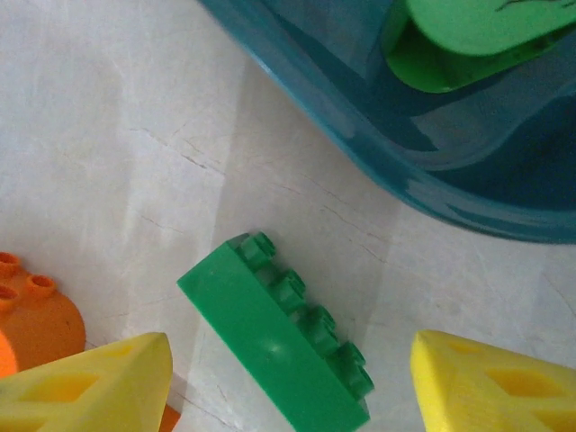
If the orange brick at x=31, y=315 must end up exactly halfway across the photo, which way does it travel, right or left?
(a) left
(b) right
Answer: (b)
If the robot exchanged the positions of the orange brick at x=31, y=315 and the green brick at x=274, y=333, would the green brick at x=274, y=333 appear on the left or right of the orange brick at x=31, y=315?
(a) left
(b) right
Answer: (a)
